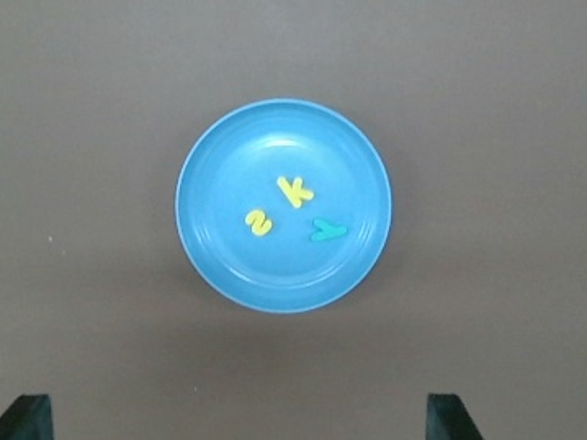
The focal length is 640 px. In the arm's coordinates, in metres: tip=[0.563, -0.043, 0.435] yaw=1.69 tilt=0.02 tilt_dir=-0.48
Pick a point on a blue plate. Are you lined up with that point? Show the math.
Blue plate: at (285, 195)
Where the gripper would land: (276, 187)
Offset right in the image: about 0.008 m
Offset up in the image: about -0.007 m
Image right, in the arm's axes = (cos(yaw), sin(yaw)) = (cos(1.69), sin(1.69)) = (-0.119, 0.993)
Image up, in the arm's axes = (-sin(yaw), cos(yaw)) = (-0.993, -0.119)
Move = offset right * image right + offset up * image up = 0.008 * (-0.119, 0.993) + (-0.007) * (-0.993, -0.119) = (0.006, 0.009) m
Goal = tip + move = (0.563, -0.043) + (0.006, 0.009) = (0.569, -0.034) m
Length of the move = sqrt(0.006^2 + 0.009^2) = 0.011 m
Lined up (within 0.02 m)? 0.011 < 0.02, so yes
